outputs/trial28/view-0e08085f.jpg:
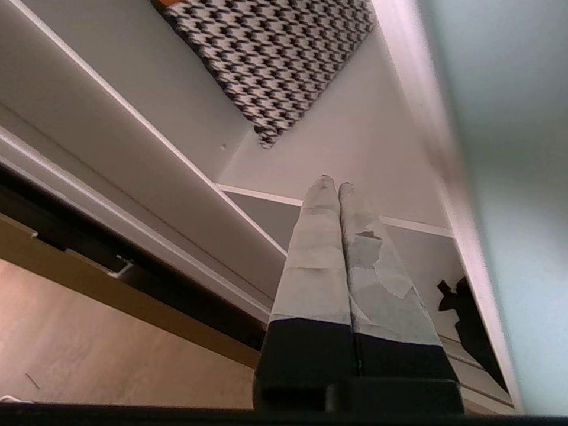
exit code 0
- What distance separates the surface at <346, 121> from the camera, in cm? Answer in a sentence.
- The z-distance from the camera to the surface at <346, 121> is 53.1 centimeters.
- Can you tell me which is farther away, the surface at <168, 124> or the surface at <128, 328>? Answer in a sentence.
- Of the surface at <168, 124> and the surface at <128, 328>, the more distant from the viewpoint is the surface at <128, 328>.
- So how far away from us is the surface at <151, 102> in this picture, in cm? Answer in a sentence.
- The z-distance from the camera to the surface at <151, 102> is 49.2 centimeters.
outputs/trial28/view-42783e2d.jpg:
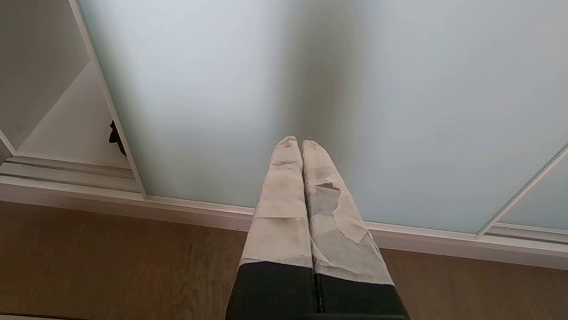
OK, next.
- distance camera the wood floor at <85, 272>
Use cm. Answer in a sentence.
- The estimated depth of the wood floor at <85, 272> from the camera is 75.0 centimeters.
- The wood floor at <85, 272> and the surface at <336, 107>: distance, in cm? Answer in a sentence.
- The Euclidean distance from the wood floor at <85, 272> to the surface at <336, 107> measures 66.3 centimeters.
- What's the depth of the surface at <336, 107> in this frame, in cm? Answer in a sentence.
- The picture puts the surface at <336, 107> at a depth of 59.4 centimeters.
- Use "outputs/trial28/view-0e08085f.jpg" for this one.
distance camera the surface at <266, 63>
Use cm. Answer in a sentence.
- The camera is separated from the surface at <266, 63> by 48.1 centimeters.
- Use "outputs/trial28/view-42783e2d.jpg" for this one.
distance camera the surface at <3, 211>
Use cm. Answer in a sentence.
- The surface at <3, 211> appears at a camera distance of 81.9 centimeters.
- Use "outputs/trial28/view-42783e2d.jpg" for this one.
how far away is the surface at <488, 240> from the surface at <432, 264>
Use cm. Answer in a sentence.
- The distance from the surface at <432, 264> to the surface at <488, 240> is 14.4 centimeters.
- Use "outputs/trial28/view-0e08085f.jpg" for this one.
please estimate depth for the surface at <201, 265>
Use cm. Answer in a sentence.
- The surface at <201, 265> is at a depth of 62.0 centimeters.
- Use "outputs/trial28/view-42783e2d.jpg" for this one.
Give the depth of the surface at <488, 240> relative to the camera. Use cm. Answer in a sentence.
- From the lens, the surface at <488, 240> is about 84.1 centimeters away.
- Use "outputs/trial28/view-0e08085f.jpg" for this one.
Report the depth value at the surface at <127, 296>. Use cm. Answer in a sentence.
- In camera coordinates, the surface at <127, 296> has a depth of 66.6 centimeters.
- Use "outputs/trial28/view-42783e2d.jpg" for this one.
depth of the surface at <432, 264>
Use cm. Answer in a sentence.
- Seen from the camera, the surface at <432, 264> lies at a depth of 88.2 centimeters.
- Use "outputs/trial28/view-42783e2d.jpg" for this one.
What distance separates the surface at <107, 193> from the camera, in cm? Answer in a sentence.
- The scene depth at the surface at <107, 193> is 81.9 centimeters.
